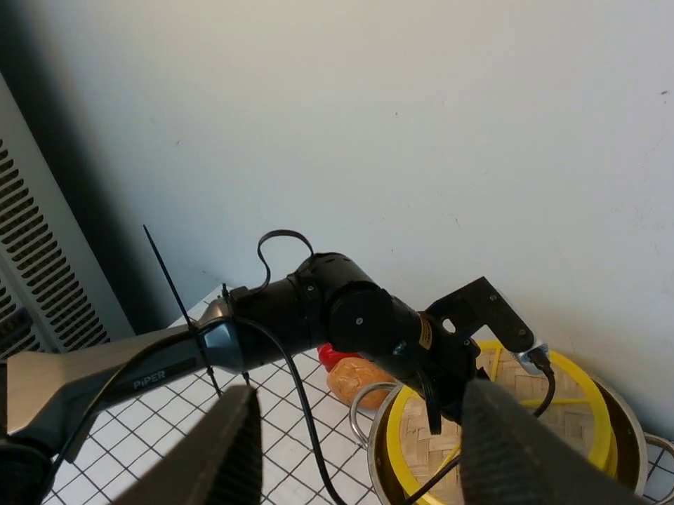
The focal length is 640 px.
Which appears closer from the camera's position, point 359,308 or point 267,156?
point 359,308

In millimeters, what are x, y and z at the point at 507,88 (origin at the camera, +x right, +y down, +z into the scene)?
(139, -134, 525)

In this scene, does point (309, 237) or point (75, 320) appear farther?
point (75, 320)

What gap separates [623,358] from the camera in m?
0.62

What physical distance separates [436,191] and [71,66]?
0.63 meters

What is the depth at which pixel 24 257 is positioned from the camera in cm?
104.4

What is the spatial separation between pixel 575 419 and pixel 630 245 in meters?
0.16

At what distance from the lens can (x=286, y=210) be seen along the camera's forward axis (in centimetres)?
82.6

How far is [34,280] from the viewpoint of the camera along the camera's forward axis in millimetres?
1070

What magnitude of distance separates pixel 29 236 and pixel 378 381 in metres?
0.66

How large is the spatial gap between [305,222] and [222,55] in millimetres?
226

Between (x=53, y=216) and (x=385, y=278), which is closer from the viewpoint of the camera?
(x=385, y=278)

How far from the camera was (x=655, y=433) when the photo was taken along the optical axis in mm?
655

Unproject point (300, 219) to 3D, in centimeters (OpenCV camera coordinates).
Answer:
(-4.7, -4.2, 81.9)

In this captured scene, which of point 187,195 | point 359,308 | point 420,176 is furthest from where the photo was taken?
point 187,195

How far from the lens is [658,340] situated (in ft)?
1.91

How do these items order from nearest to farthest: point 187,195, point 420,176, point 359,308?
1. point 359,308
2. point 420,176
3. point 187,195

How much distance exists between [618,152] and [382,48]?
0.729 ft

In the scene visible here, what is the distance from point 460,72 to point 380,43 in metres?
0.08

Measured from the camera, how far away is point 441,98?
0.57 meters

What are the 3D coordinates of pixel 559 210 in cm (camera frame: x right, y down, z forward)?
(19.5, -3.7, 56.4)

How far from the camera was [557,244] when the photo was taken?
58.7cm

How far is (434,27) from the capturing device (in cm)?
53.6
